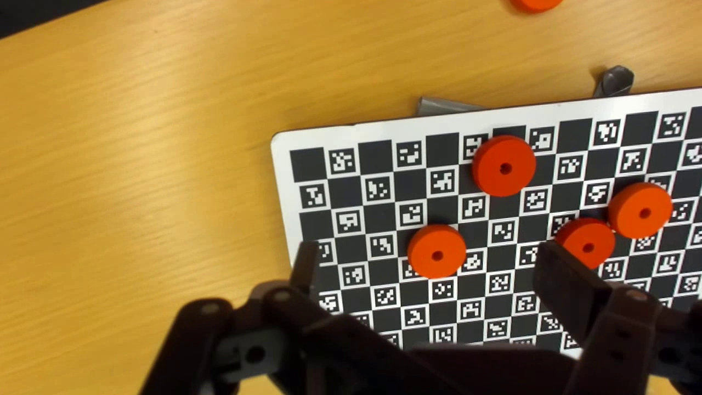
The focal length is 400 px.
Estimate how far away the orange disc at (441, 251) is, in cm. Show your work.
Real span ≈ 3.7 cm
Endpoints: (407, 251), (465, 251)
Apparent span = 465 − 407 = 58 px
Depth = focal length × real span / apparent span = 400 × 3.7 / 58 = 25.5 cm
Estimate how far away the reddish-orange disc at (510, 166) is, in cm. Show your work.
Real span ≈ 3.7 cm
Endpoints: (472, 166), (535, 166)
Apparent span = 535 − 472 = 63 px
Depth = focal length × real span / apparent span = 400 × 3.7 / 63 = 23.5 cm
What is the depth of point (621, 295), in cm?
11.6
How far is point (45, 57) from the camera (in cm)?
23.1
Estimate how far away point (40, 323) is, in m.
0.285
